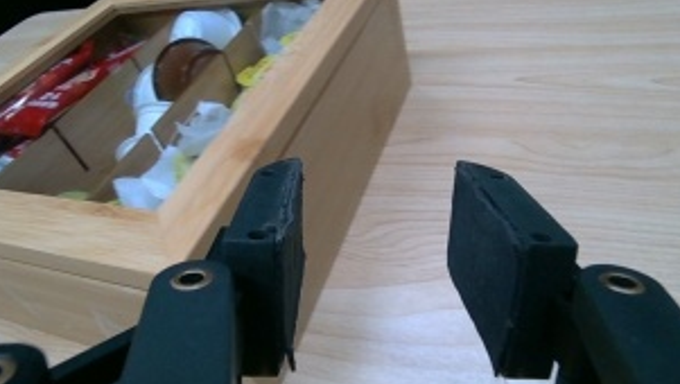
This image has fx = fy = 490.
**What's the distance from my viewpoint to the surface at <64, 141>? Give it in mm. Roughly is fine.**
266

**How far back from the lens is the surface at <168, 251>? Give it in mm. Roughly is fine.**
149

**Need depth of the surface at <398, 150> from the camera. Give it in mm. Roughly is fine.**
294

**The surface at <342, 41> is it farther from camera than the surface at <471, 3>?**
no

**If you stretched a string from the surface at <471, 3> straight to the surface at <342, 41>, how long would it be? Give it in mm. Roughly is fine.**
220

**camera distance: the surface at <294, 120> less than the surface at <678, 145>?**
yes

